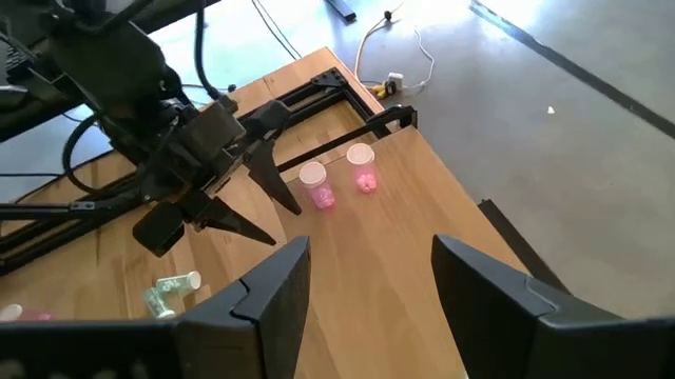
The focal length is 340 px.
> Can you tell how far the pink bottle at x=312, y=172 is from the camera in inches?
roughly 14.0 inches
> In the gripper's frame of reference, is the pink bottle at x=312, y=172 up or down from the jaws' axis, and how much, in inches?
down by 2.0 inches
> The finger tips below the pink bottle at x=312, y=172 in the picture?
yes
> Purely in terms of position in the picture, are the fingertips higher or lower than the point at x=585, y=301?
higher
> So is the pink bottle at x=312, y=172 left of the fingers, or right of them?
left
